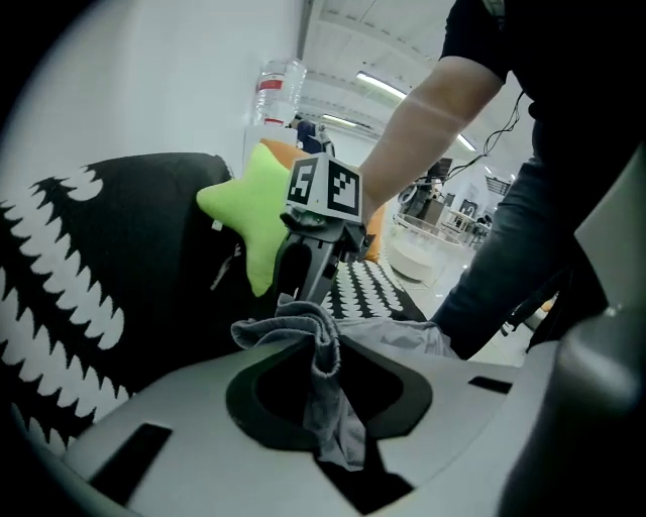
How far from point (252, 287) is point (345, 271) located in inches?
9.69

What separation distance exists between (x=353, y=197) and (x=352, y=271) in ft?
0.973

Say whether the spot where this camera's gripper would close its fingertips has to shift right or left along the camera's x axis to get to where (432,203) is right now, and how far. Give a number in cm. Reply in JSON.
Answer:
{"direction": "right", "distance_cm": 151.1}

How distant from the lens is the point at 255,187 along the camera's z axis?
286 mm

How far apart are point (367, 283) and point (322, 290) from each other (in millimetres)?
262

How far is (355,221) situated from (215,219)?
0.296 m

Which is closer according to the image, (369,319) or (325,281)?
(325,281)

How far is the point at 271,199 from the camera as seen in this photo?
296 mm

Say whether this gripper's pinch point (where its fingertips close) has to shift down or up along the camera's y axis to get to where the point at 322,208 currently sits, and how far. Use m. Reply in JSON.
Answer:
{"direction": "up", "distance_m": 0.102}

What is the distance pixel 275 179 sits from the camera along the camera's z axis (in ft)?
1.000

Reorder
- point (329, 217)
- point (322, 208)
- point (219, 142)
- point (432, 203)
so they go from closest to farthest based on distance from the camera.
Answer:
point (322, 208)
point (329, 217)
point (219, 142)
point (432, 203)

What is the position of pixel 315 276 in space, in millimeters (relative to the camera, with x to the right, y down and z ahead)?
(-9, 20, 169)

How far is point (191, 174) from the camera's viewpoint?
24.4 centimetres

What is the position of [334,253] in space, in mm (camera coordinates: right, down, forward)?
(13, -5, 177)

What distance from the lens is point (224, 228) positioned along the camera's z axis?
311mm

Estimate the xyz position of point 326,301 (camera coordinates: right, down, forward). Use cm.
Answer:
(0.7, 9.3, 32.3)

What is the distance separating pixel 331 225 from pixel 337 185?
44 millimetres

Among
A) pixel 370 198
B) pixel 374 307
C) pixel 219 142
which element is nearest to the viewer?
pixel 370 198

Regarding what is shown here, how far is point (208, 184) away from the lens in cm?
30.0

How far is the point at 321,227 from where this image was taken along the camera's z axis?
175 millimetres

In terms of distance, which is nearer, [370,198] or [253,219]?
[370,198]

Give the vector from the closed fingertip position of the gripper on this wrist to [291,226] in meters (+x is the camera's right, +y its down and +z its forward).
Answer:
(-0.052, -0.097, 0.093)

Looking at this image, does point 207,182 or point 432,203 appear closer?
point 207,182

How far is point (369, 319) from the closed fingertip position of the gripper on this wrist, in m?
0.209

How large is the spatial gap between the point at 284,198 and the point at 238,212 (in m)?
0.148

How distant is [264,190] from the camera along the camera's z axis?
29.3cm

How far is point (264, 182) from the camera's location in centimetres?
29.5
